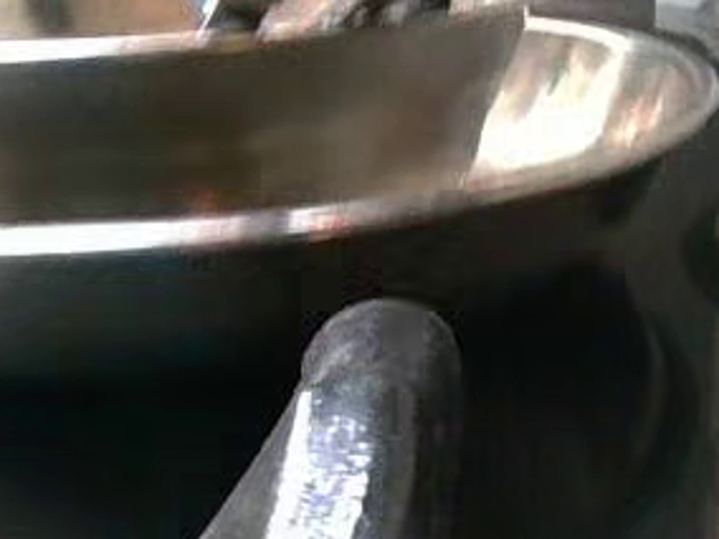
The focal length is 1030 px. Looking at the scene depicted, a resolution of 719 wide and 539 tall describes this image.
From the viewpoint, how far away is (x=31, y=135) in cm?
16.1

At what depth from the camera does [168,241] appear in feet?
0.411

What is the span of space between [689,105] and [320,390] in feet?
0.416

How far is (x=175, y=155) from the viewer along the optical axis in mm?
162

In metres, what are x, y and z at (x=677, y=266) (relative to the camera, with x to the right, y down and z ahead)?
(0.062, -0.001, 0.195)

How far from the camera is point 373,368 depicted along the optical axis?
81 millimetres

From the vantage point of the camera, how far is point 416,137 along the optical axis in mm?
173

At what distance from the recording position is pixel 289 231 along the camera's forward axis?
0.128m

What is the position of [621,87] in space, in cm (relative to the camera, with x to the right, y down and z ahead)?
(5.7, -4.0, 21.9)

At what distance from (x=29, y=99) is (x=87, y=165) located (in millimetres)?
13

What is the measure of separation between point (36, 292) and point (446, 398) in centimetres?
6.8

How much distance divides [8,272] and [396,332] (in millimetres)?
61

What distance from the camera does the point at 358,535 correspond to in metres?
0.062

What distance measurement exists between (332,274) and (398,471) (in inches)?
2.66

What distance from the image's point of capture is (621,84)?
219 millimetres

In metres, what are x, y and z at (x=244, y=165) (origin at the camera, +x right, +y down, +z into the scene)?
(-0.018, -0.016, 0.164)

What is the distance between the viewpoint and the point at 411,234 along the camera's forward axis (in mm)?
133
